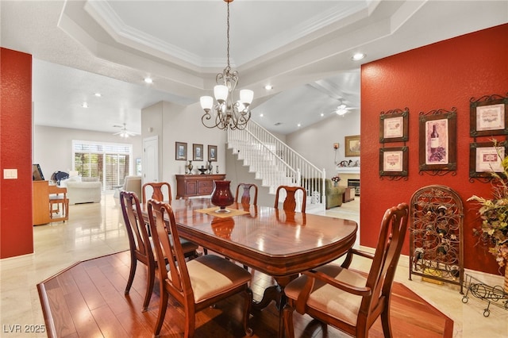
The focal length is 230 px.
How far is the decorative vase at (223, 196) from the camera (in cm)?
222.1
